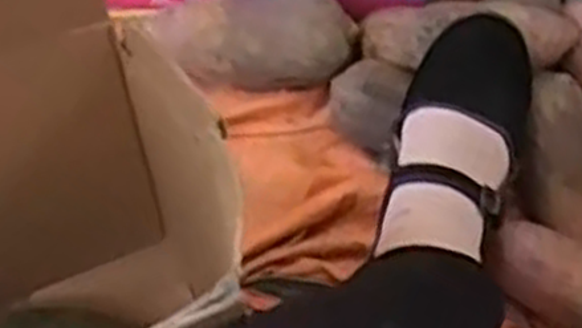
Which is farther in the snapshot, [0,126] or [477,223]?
[477,223]

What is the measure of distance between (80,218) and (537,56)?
1.172 ft

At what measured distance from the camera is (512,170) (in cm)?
75.7

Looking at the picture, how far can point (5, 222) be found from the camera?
0.58m

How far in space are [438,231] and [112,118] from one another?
0.839 ft

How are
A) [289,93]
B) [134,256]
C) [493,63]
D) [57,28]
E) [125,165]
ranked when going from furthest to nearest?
[289,93] > [493,63] > [134,256] > [125,165] > [57,28]

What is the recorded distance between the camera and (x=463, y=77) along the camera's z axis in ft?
2.43

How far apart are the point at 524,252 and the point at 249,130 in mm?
251

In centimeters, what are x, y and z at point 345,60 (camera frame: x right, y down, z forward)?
(4.4, -8.4, 83.0)

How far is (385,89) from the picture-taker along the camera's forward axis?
78.4 centimetres

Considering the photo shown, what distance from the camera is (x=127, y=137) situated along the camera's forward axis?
0.53m

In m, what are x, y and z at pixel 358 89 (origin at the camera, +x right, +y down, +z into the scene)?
(0.052, -0.057, 0.788)

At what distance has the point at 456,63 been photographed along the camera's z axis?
2.419 ft

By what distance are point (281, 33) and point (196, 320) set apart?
1.456 ft

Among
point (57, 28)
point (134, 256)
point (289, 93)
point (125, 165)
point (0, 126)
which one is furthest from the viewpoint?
point (289, 93)

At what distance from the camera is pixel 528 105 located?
75.4cm

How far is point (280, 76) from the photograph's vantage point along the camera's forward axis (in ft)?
2.68

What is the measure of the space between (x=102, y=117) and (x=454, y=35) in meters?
0.32

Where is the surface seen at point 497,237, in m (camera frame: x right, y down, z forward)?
(0.145, 0.051, 0.728)

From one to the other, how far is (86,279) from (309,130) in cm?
25.9

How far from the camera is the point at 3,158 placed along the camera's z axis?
1.681ft

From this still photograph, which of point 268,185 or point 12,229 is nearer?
point 12,229

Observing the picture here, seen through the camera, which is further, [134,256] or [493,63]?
[493,63]
